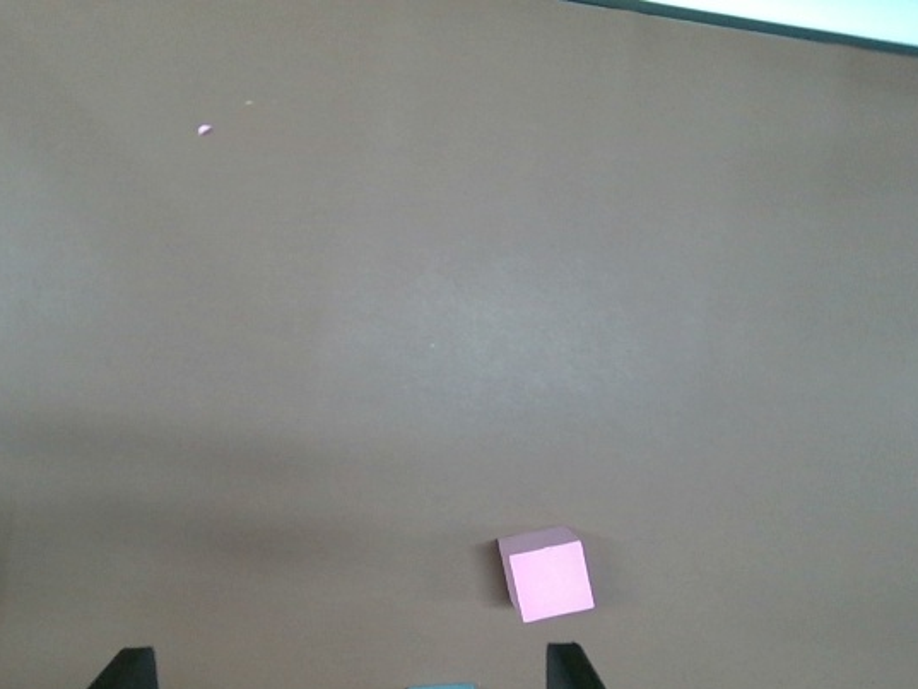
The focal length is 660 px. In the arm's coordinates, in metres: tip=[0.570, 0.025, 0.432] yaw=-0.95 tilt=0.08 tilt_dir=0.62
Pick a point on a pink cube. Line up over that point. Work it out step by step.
Pink cube: at (542, 559)
Spot straight below the gripper: (381, 459)
Offset right in the image ≈ 0.133 m
Offset up in the image ≈ -0.080 m
Image right, in the arm's axes = (cos(yaw), sin(yaw)) = (cos(-0.95), sin(-0.95)) = (0.582, -0.813)
Image up, in the arm's axes = (-sin(yaw), cos(yaw)) = (0.813, 0.582)
Move = offset right * image right + offset up * image up = 0.133 * (0.582, -0.813) + (-0.080) * (0.813, 0.582) = (0.012, -0.155) m
Target = tip + move = (0.570, 0.025) + (0.012, -0.155) = (0.582, -0.130) m
Length of the move = sqrt(0.012^2 + (-0.155)^2) = 0.155 m
Lined up to begin with (within 0.02 m)? 0.155 >= 0.02, so no
